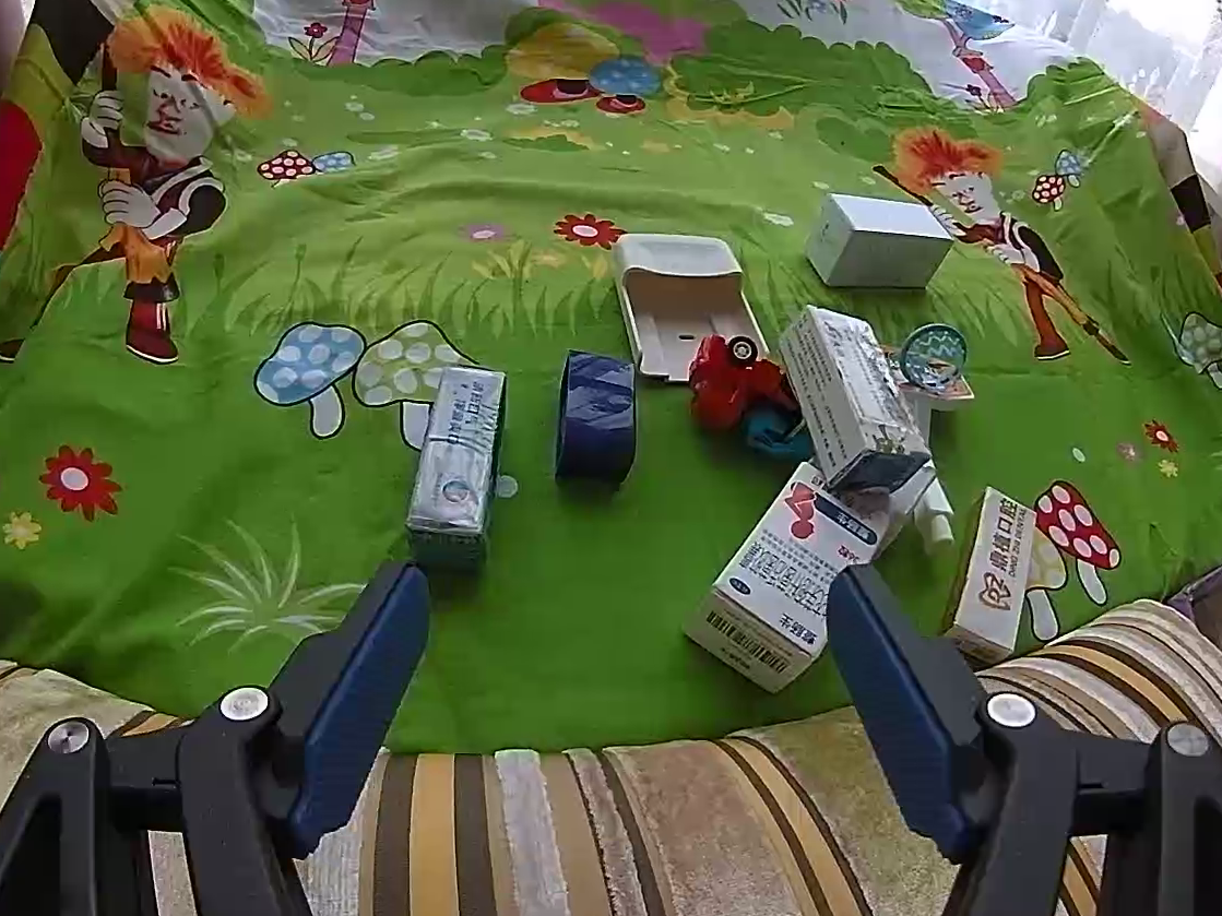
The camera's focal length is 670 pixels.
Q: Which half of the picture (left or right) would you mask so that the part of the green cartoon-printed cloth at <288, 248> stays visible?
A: right
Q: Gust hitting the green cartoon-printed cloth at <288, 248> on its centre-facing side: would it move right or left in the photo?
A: left
